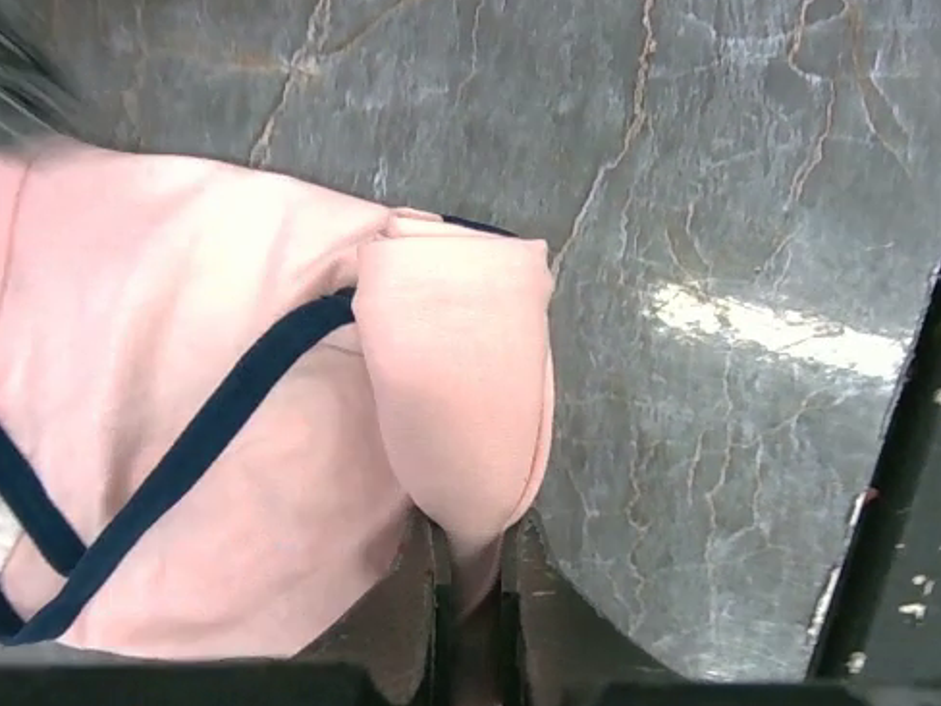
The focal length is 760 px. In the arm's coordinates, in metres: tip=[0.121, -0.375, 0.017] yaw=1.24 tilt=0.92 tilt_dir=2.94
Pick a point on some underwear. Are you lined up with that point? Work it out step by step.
Underwear: pixel (205, 373)
Where the gripper would land, going straight down: (491, 524)
Offset right in the image ~ -0.057 m
Offset up in the image ~ 0.031 m
Image right, in the arm's axes = (cos(yaw), sin(yaw)) = (cos(1.24), sin(1.24)) = (0.325, 0.946)
Image up, in the arm's axes = (-sin(yaw), cos(yaw)) = (-0.946, 0.325)
Move = offset right * image right + offset up * image up = -0.057 * (0.325, 0.946) + 0.031 * (-0.946, 0.325) = (-0.048, -0.044) m
Goal = tip + move = (0.121, -0.375) + (-0.048, -0.044) = (0.073, -0.419) m
Distance to move = sqrt((-0.048)**2 + (-0.044)**2) = 0.065 m
Lined up (within 0.02 m)? 0.065 >= 0.02, so no
